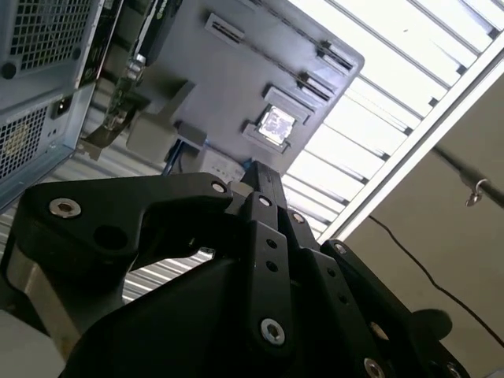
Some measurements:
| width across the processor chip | 0.035 m |
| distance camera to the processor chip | 0.350 m |
